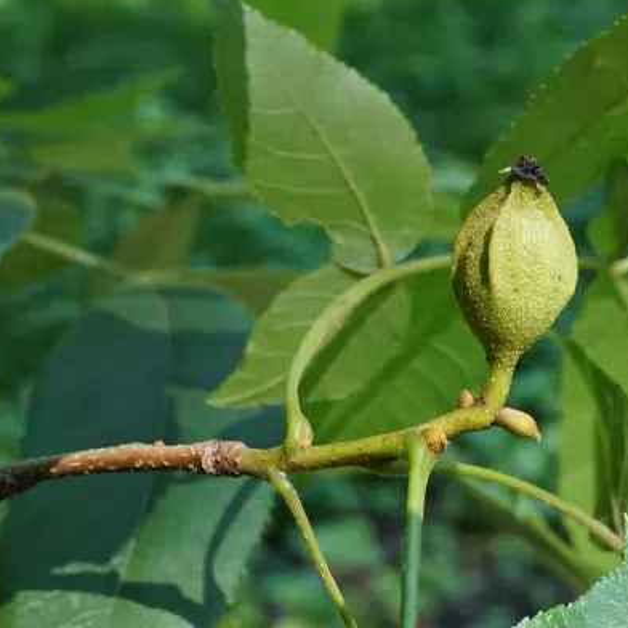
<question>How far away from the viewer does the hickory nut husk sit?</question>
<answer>About 0.181 m.</answer>
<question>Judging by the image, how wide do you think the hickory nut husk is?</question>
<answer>About 0.014 m.</answer>
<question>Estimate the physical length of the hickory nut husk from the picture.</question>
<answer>About 0.024 m.</answer>
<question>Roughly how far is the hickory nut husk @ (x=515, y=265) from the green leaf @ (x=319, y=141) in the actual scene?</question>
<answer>About 0.048 m.</answer>
